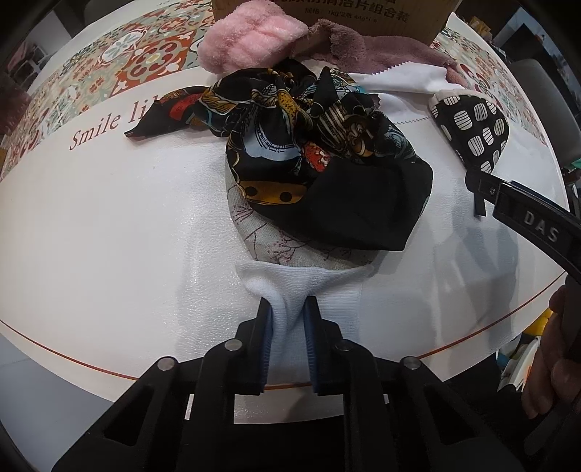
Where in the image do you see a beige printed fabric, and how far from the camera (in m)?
(254, 232), 0.110 m

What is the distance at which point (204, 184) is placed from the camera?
0.136m

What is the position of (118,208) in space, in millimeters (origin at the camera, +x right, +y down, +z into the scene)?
(-127, -29, 131)

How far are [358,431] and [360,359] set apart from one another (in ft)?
0.100

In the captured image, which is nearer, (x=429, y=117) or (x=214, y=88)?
(x=214, y=88)

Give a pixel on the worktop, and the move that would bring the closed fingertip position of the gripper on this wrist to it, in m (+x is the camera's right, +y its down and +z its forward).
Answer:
(108,224), offset (-0.136, -0.052, -0.001)

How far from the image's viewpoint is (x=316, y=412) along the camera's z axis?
121mm

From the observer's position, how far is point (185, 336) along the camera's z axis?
0.410 ft

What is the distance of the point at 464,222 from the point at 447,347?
0.104 meters

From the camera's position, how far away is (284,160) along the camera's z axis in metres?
0.089

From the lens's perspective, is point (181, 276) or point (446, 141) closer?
point (181, 276)

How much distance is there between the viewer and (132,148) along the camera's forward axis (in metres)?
0.136

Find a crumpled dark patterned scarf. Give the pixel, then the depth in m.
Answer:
(319, 152), 0.101 m

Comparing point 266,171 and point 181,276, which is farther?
point 181,276

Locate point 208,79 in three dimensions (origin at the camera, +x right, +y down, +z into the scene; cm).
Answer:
(-6.9, -14.6, 14.6)

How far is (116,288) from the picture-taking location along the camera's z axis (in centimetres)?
12.5

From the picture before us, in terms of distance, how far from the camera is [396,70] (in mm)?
126

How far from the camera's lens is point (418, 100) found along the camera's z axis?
0.146 metres

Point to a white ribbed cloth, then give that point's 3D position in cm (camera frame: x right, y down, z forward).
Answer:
(290, 287), at (0.1, 2.1, 11.4)

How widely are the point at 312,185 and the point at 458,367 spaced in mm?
192

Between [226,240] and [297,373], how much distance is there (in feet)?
0.311
